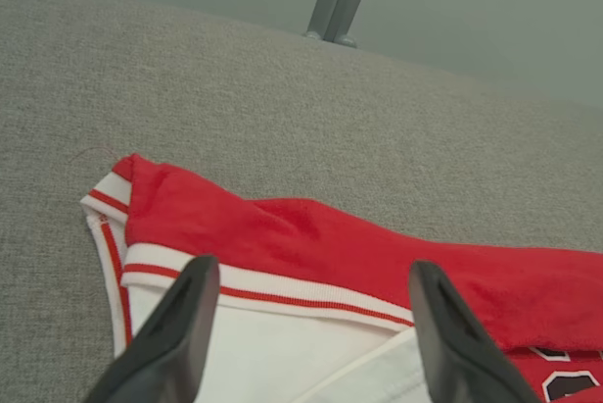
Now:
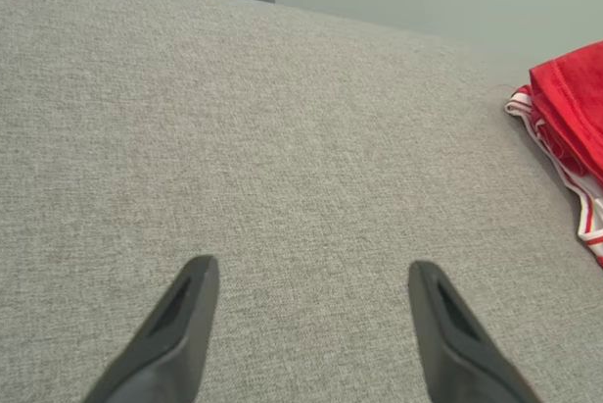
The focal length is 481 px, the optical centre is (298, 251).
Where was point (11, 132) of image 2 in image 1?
[182, 129]
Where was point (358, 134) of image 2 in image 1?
[431, 154]
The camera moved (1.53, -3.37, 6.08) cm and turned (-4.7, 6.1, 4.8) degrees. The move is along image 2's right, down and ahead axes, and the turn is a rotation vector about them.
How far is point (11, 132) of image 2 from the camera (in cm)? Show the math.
Match in image 1: (182, 129)
Lens distortion: small
Corrected for the turn = (182, 129) rotated by (4.7, -6.1, -4.8) degrees = (110, 94)
Disparity in x = 110 - 11 = 99 px
Pixels from centre = 110 - 298 = -188 px
Depth = (focal length · move right - pixels from centre · move ahead) / disparity = (481 · 1.53 - (-188) · 6.08) / 99 = (735.93 - (-1143.04)) / 99 = 1878.97 / 99 = 19.0 cm
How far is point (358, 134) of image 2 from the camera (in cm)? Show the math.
Match in image 1: (431, 154)
Lens distortion: small
Corrected for the turn = (431, 154) rotated by (4.7, -6.1, -4.8) degrees = (369, 106)
Disparity in y = 106 - 134 = -28 px
Pixels from centre = 106 - 251 = -145 px
Depth = (focal length · move down - pixels from centre · move ahead) / disparity = (481 · (-3.37) - (-145) · 6.08) / (-28) = (-1620.97 - (-881.6)) / (-28) = -739.37 / (-28) = 26.4 cm
